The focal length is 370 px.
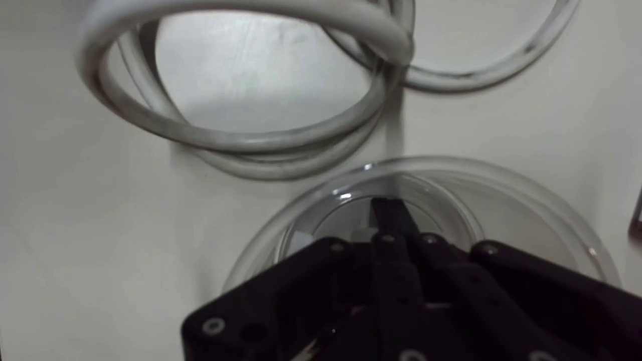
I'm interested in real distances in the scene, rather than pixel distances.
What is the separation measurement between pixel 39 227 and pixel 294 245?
12.1cm

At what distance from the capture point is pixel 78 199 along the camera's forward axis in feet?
0.568

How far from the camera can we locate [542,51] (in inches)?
6.43

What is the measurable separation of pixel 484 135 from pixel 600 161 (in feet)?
0.188

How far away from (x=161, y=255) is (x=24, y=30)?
117 millimetres

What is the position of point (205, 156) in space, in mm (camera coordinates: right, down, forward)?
(-54, -12, 169)

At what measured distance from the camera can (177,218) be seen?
6.88 inches

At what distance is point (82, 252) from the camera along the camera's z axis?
0.176m

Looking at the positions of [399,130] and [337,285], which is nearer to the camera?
[337,285]

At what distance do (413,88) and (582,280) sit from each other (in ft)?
0.330

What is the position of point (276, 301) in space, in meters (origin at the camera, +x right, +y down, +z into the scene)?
(-0.012, 0.030, 0.094)

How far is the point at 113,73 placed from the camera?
0.165m

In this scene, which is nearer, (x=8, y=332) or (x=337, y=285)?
(x=337, y=285)

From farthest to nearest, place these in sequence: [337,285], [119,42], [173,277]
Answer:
[173,277] > [119,42] > [337,285]

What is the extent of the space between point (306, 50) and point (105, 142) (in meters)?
0.102

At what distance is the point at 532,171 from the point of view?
17.5cm

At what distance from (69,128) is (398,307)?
0.547 feet

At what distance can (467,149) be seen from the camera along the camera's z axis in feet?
0.566

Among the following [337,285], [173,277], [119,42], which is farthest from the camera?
[173,277]

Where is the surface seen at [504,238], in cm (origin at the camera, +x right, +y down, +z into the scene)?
(8.7, 2.7, 17.6)

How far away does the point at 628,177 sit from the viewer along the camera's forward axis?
6.91 inches

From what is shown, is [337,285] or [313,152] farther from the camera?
[313,152]

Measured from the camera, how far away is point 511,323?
7.9 centimetres
